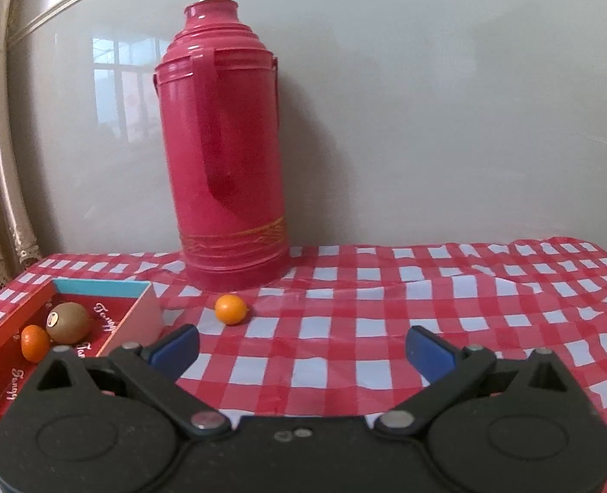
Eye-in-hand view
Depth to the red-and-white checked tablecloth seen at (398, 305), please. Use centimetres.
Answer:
33.9
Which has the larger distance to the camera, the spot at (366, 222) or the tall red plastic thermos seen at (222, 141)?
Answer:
spot at (366, 222)
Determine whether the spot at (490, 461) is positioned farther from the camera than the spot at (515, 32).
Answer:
No
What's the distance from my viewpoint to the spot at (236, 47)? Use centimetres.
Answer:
28.5
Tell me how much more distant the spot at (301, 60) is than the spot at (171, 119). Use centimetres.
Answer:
9.2
